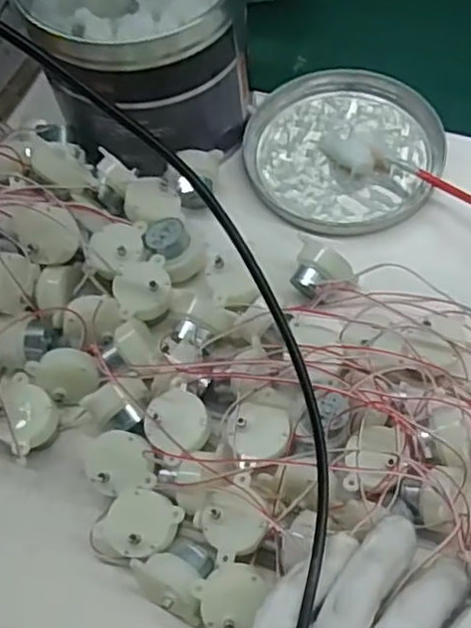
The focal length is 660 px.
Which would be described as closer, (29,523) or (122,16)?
(29,523)

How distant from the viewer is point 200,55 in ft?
1.330

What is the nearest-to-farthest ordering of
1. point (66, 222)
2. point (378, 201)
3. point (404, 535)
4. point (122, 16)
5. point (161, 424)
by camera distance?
point (404, 535), point (161, 424), point (66, 222), point (378, 201), point (122, 16)

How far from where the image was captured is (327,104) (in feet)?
1.555

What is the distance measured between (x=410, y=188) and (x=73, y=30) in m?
0.244

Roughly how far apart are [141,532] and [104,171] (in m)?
0.226

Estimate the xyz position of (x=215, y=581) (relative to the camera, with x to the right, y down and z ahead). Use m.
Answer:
(-0.009, 0.121, 0.289)

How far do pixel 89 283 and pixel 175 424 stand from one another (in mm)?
105

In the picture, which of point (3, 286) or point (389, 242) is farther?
point (389, 242)

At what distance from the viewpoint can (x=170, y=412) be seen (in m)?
0.336

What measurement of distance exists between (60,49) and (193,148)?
89 mm

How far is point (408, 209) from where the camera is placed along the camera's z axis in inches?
16.72

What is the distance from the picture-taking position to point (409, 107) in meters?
0.459

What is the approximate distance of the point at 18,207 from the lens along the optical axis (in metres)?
0.397

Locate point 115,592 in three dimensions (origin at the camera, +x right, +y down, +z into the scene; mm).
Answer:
(-60, 139, 325)

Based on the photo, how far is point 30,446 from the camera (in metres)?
0.344

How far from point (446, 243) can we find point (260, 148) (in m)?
0.140

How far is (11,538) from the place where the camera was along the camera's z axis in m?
0.343

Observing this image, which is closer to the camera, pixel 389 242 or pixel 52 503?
pixel 52 503

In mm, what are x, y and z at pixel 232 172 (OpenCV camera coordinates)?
(-1, -90, 446)

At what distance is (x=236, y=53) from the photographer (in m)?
0.411

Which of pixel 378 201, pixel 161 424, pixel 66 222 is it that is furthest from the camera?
pixel 378 201

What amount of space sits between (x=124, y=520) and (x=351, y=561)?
11.0 centimetres
